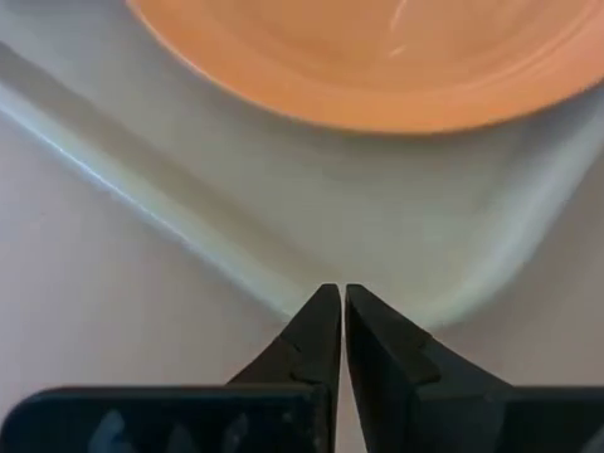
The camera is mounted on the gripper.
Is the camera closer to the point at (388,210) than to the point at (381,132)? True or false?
False
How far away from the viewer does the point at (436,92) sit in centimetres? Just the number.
17.2
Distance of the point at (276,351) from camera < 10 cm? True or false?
True
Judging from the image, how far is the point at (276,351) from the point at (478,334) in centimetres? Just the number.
14.1
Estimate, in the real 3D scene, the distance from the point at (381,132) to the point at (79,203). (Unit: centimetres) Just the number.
14.5
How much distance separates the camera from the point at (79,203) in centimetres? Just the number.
19.7
